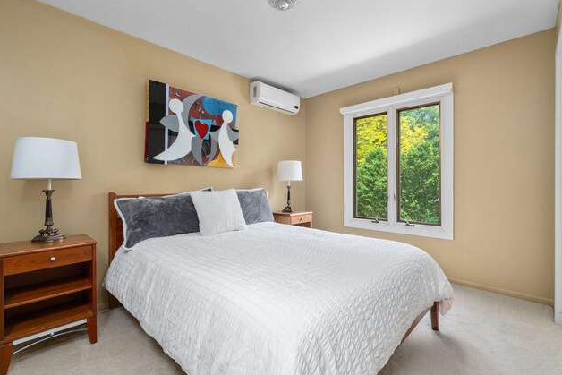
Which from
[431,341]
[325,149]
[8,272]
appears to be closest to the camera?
[8,272]

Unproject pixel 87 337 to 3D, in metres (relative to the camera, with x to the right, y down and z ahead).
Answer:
(-1.43, 1.11, 1.99)

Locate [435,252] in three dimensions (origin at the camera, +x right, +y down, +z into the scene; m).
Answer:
(1.83, 0.77, 3.17)

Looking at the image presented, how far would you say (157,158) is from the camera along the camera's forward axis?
2711 millimetres

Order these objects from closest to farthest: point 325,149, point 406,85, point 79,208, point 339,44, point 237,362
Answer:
point 237,362 → point 79,208 → point 339,44 → point 406,85 → point 325,149

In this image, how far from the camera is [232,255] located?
1771 millimetres

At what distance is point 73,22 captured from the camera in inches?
90.0

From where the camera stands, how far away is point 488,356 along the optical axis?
1757mm

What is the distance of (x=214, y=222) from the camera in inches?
97.6

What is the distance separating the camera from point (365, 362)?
114cm

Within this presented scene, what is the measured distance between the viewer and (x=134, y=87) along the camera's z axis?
104 inches

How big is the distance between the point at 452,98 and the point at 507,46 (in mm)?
622

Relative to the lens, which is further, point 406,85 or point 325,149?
point 325,149

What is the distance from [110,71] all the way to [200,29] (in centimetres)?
91

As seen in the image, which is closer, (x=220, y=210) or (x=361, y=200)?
(x=220, y=210)

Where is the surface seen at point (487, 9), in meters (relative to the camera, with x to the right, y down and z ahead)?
(1.69, -1.46, 2.19)

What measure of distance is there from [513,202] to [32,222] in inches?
168

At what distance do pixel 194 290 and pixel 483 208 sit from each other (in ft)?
9.77

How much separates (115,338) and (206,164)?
1822mm

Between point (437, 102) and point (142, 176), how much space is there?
338 cm

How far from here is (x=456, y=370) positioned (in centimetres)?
163

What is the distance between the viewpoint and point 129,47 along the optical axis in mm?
2586
